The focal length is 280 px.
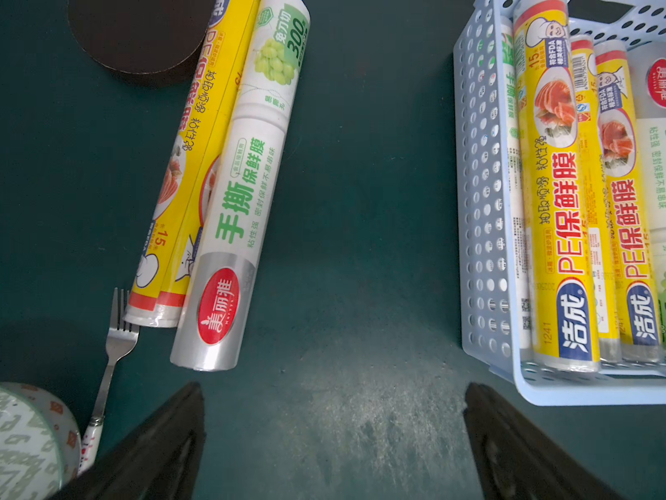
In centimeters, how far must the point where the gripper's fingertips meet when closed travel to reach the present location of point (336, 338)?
16.6

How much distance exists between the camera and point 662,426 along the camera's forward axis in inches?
11.24

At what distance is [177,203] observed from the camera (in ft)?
0.72

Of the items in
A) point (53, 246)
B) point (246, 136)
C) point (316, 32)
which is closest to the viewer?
point (246, 136)

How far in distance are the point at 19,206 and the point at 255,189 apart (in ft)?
0.69

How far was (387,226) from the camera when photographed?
27.8 centimetres

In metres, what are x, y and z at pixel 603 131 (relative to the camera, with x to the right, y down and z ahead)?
(0.281, -0.115, 0.282)

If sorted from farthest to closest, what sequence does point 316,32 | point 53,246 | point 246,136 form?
point 316,32
point 53,246
point 246,136

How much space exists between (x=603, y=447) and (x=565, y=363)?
0.544ft

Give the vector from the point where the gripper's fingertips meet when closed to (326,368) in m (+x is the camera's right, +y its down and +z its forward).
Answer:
(-0.008, 0.052, 0.159)

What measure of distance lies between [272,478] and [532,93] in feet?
1.25

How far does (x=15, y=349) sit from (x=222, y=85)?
26.1 cm

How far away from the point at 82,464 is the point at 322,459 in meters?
0.18

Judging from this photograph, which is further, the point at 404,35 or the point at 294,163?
the point at 404,35

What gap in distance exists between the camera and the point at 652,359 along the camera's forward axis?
24.6 centimetres

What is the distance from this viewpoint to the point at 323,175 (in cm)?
27.6

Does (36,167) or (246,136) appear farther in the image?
(36,167)

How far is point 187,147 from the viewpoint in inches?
8.88

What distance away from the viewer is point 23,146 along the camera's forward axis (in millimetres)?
251

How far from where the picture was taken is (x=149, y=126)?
265 mm

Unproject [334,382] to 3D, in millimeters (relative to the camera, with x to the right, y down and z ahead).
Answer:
(2, 111, 255)

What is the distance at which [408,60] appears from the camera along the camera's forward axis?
0.993 feet

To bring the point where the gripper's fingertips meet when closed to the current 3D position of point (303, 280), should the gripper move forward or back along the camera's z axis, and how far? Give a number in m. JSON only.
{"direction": "forward", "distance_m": 0.166}

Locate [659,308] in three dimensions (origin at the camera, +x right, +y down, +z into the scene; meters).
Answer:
(0.304, 0.051, 0.256)

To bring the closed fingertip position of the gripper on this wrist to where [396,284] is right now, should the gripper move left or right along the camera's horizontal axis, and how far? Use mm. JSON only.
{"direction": "right", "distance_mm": 60}

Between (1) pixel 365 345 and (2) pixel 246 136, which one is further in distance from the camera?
(1) pixel 365 345

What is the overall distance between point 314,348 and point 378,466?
0.11 meters
